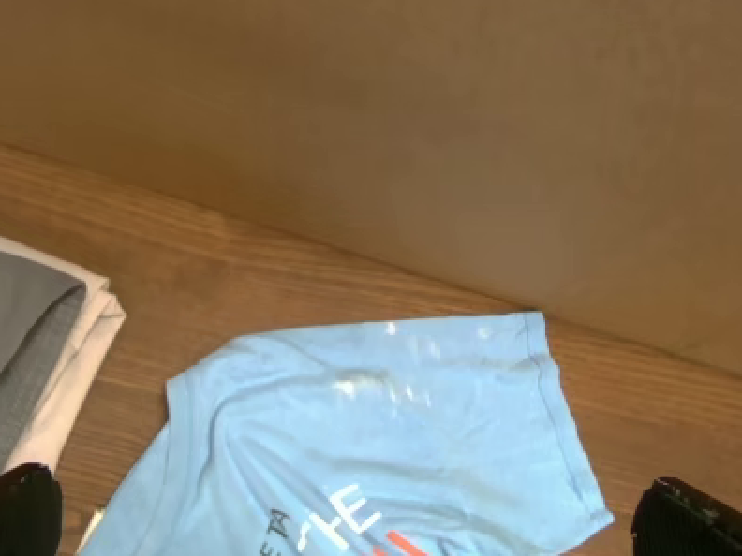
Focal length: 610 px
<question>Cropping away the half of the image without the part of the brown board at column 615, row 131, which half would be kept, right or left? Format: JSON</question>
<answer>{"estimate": "right"}</answer>
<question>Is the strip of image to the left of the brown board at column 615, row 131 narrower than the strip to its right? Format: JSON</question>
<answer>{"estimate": "no"}</answer>
